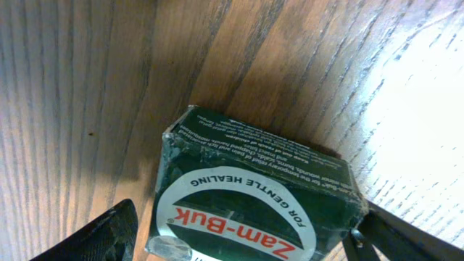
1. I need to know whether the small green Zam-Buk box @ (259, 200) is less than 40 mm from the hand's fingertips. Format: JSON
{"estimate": true}
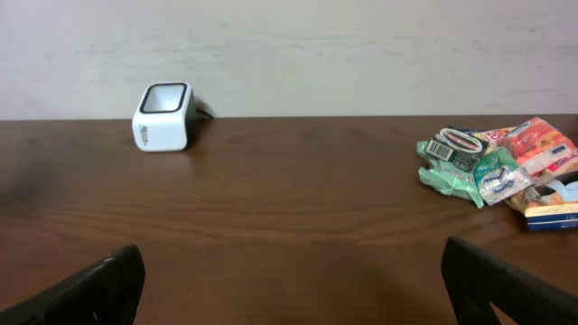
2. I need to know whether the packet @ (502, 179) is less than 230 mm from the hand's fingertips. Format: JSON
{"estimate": false}
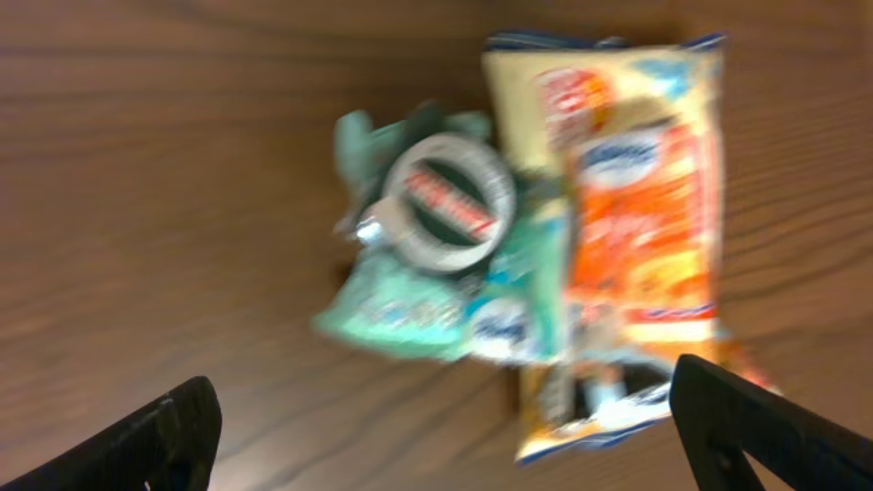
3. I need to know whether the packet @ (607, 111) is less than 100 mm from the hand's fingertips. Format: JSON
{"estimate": false}
